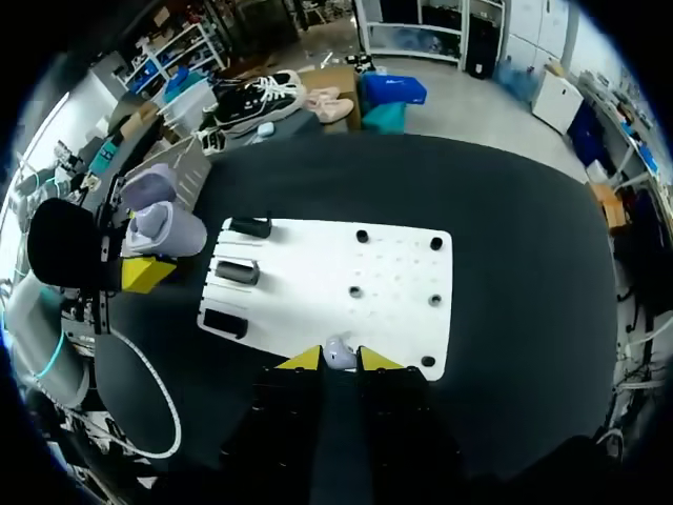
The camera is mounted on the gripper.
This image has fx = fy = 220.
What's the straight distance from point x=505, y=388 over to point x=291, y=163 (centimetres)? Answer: 41.7 cm
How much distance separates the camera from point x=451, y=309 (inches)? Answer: 8.2 in
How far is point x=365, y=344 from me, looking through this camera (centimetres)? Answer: 20.6 cm
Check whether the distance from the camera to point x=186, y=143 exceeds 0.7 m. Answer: no
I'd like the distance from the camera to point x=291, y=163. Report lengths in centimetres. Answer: 31.2 cm
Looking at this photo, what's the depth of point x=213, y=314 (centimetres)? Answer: 22.2 cm
